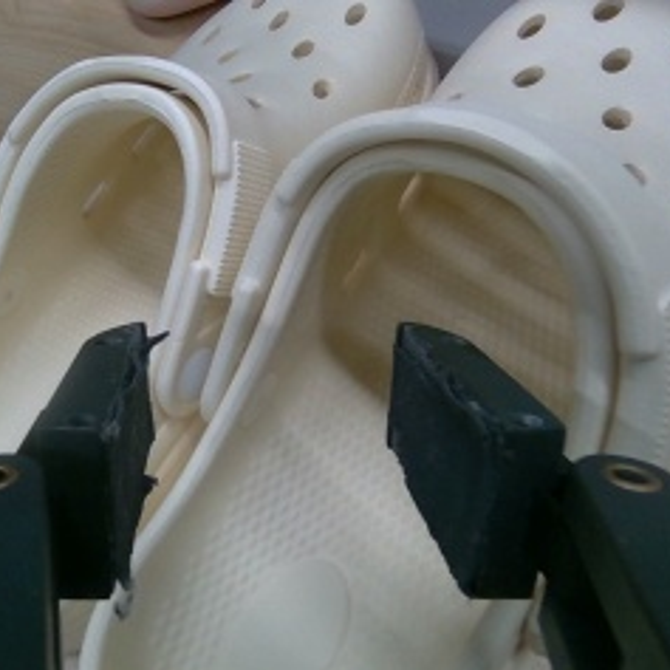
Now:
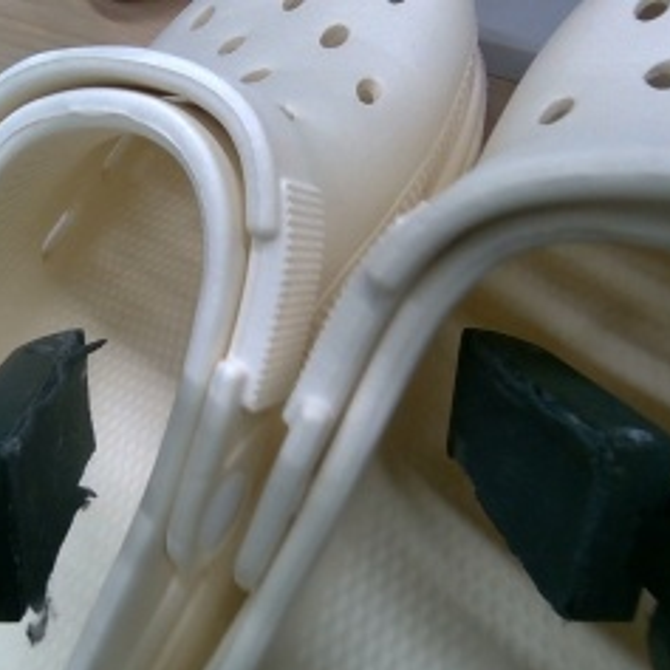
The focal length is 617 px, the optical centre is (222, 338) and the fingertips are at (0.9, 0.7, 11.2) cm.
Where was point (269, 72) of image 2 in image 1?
[251, 75]
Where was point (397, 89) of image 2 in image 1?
[344, 87]
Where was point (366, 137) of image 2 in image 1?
[314, 121]
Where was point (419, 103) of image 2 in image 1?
[361, 98]
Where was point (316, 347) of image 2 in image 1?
[249, 246]
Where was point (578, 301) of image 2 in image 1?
[484, 249]
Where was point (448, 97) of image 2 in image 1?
[389, 95]
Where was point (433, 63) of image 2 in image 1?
[375, 69]
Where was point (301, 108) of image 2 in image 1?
[268, 101]
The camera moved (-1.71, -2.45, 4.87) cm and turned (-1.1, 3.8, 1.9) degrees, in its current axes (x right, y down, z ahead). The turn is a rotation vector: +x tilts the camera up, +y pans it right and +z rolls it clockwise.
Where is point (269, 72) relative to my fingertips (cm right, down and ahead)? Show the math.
Same point in image 1: (251, 75)
Lens distortion: small
Corrected for the turn = (251, 75) rotated by (1.1, -3.8, -1.9) degrees = (201, 61)
Parallax in x = 201 - 269 = -68 px
Pixels from centre = 201 - 222 = -21 px
Depth = (focal length * move right - pixels from centre * move ahead) / parallax = (617 * (-1.71) - (-21) * 4.87) / (-68) = (-1055.07 - (-102.27)) / (-68) = -952.8 / (-68) = 14.0 cm
Right of the camera = (x - centre x) * depth / focal length = (269 - 222) * 14.0 / 617 = 1.1 cm
Down from the camera = (y - centre y) * depth / focal length = (72 - 338) * 14.0 / 617 = -6.0 cm
Offset = (right, down, depth) - fingertips = (1.1, -6.0, 14.0) - (0.9, 0.7, 11.2) = (0.2, -6.7, 2.8) cm
Between the fingers? no
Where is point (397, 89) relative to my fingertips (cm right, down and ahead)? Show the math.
Same point in image 1: (344, 87)
Lens distortion: small
Corrected for the turn = (344, 87) rotated by (1.1, -3.8, -1.9) degrees = (294, 73)
Parallax in x = 294 - 397 = -103 px
Pixels from centre = 294 - 222 = 72 px
Depth = (focal length * move right - pixels from centre * move ahead) / parallax = (617 * (-1.71) - 72 * 4.87) / (-103) = (-1055.07 - 350.64) / (-103) = -1405.71 / (-103) = 13.6 cm
Right of the camera = (x - centre x) * depth / focal length = (397 - 222) * 13.6 / 617 = 3.9 cm
Down from the camera = (y - centre y) * depth / focal length = (89 - 338) * 13.6 / 617 = -5.5 cm
Offset = (right, down, depth) - fingertips = (3.9, -5.5, 13.6) - (0.9, 0.7, 11.2) = (3.0, -6.2, 2.4) cm
Between the fingers? no
